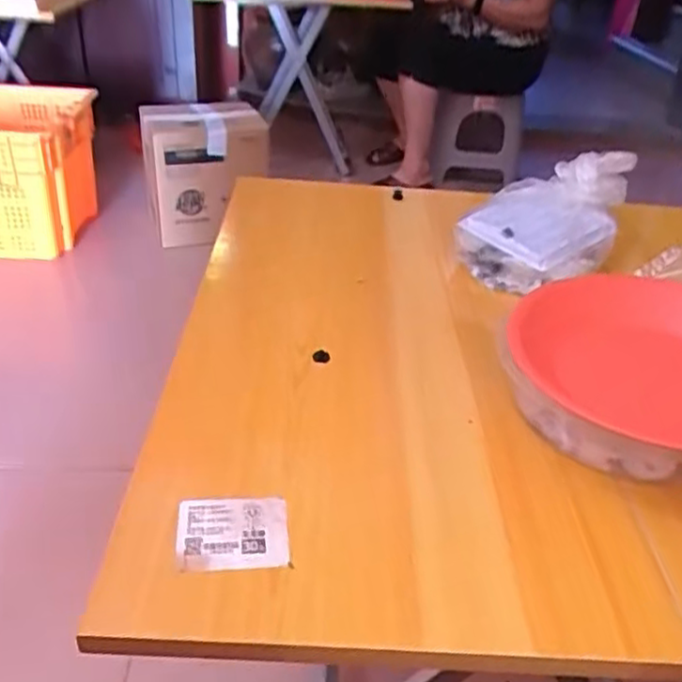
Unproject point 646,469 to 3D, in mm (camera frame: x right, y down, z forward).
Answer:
(191, 80, 440)

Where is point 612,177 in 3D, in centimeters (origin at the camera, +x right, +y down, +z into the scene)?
(26.9, -16.2, 69.8)

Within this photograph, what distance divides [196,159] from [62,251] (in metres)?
0.40

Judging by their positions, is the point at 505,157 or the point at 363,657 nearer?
the point at 363,657

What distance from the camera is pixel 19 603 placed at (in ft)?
5.36

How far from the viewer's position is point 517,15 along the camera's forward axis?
2111 millimetres

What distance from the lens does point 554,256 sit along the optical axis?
2.050ft

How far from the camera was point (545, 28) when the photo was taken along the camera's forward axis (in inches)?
85.10

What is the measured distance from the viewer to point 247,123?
1.91 m

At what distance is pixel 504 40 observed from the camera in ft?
7.16

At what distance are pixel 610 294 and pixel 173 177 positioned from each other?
4.763 ft

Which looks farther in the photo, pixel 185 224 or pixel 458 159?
pixel 458 159

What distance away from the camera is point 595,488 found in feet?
1.44

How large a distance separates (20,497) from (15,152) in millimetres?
749

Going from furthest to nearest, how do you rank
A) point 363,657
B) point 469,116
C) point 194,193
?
point 469,116, point 194,193, point 363,657

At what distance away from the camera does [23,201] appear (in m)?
1.56

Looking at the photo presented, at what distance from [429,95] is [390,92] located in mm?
242

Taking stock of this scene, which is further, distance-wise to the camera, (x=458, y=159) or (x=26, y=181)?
(x=458, y=159)

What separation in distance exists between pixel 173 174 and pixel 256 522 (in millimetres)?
1522

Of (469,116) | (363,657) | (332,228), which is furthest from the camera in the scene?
(469,116)

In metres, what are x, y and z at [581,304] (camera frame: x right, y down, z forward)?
(0.177, -0.027, 0.517)

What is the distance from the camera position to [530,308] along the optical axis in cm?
49.7

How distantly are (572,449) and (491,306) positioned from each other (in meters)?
0.21
